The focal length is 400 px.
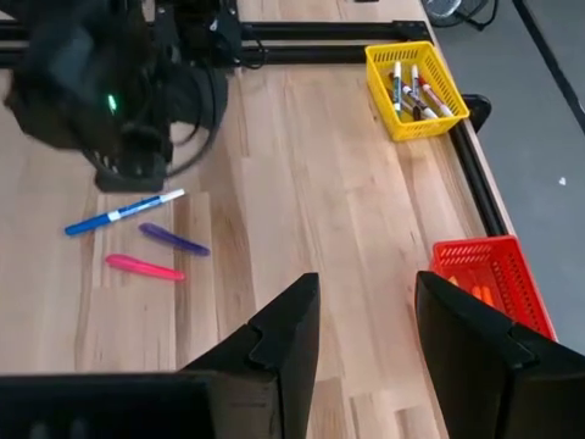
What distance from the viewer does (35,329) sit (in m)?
0.437

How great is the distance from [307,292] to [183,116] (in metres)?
0.341

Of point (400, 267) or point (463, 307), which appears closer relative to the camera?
point (463, 307)

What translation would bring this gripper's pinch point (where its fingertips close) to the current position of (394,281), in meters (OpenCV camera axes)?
(0.105, 0.058, 0.375)

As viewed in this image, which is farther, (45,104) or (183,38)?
(183,38)

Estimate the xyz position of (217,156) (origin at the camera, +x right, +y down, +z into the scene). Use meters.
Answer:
(-0.099, -0.085, 0.547)

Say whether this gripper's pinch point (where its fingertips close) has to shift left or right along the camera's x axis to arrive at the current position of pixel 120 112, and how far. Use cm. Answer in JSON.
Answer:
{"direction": "left", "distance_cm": 14.4}

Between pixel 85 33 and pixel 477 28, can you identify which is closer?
pixel 85 33

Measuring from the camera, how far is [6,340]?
1.415ft

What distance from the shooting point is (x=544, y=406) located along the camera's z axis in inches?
1.90

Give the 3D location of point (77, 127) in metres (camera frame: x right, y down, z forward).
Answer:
(-0.143, -0.061, 0.279)

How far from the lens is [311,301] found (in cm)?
8.7

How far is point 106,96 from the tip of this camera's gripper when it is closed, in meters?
0.246

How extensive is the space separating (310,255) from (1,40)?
53.1 centimetres

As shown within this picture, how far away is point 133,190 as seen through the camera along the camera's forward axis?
1.190ft

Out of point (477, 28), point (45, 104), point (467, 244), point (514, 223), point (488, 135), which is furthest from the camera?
point (477, 28)

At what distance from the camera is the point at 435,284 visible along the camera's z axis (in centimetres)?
9.2

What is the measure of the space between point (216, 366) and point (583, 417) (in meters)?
0.049

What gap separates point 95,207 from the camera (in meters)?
0.504

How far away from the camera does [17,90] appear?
0.843 ft

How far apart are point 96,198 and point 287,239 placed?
0.238 meters

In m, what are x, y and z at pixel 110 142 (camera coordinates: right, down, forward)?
(-0.132, -0.057, 0.303)

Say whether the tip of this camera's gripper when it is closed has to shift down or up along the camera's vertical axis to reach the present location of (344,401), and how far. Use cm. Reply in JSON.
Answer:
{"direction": "down", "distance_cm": 17.6}

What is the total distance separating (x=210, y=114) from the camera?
1.314 ft

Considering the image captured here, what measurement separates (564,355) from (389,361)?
41.1 cm

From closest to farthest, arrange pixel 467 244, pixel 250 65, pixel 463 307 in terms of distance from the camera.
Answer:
pixel 463 307
pixel 467 244
pixel 250 65

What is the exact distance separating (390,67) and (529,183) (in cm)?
128.6
